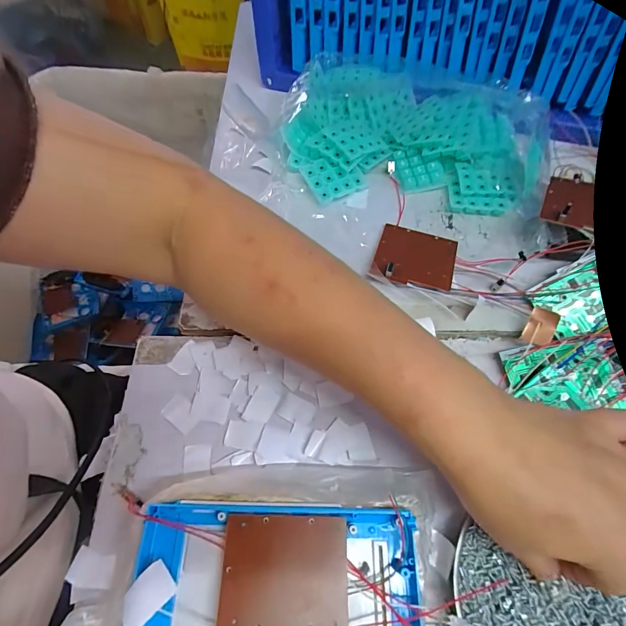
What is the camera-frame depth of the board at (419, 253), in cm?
33.5
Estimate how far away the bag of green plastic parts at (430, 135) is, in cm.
38.1
